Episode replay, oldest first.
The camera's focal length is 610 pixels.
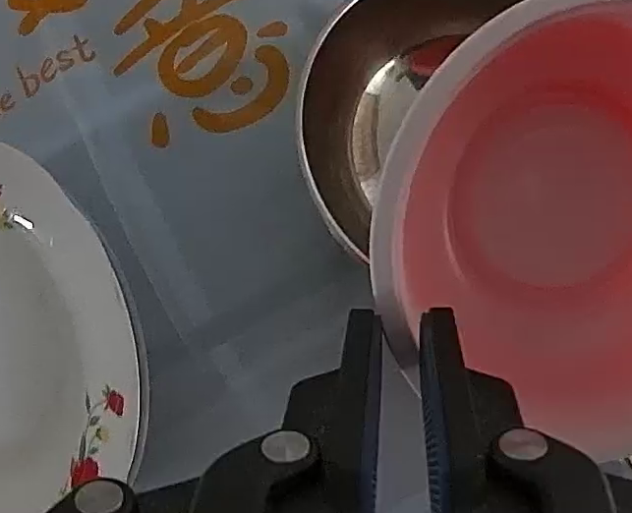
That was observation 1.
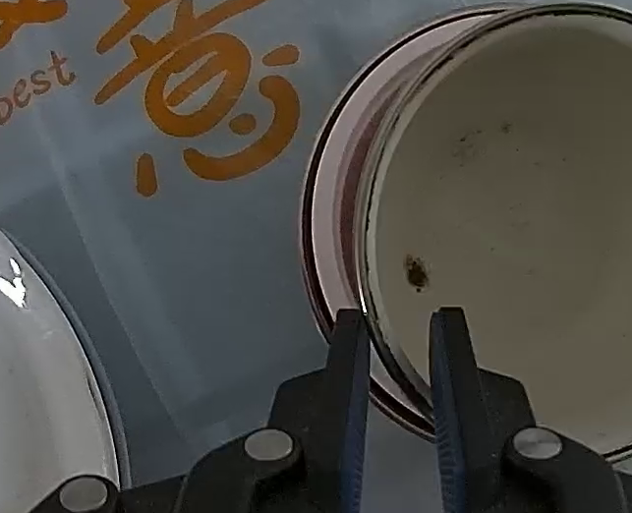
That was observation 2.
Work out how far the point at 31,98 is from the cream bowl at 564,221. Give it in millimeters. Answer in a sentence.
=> The distance of the point at 31,98 from the cream bowl at 564,221 is about 201 mm.
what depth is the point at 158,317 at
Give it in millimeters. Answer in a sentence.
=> The image puts the point at 158,317 at a depth of 212 mm.
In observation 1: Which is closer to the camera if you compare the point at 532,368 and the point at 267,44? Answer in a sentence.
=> Comparing the point at 532,368 with the point at 267,44, the nearer to the camera is the point at 532,368.
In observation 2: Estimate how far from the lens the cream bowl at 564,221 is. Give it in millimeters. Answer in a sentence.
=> The z-distance from the camera to the cream bowl at 564,221 is 161 mm.
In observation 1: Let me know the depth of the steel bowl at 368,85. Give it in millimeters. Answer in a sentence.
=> Measured from the camera, the steel bowl at 368,85 is 210 mm away.
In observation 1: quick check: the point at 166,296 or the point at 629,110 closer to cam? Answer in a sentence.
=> Of the point at 166,296 and the point at 629,110, the shallower in depth is the point at 629,110.
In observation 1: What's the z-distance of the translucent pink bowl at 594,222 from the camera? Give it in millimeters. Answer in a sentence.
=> The translucent pink bowl at 594,222 is at a depth of 161 mm.
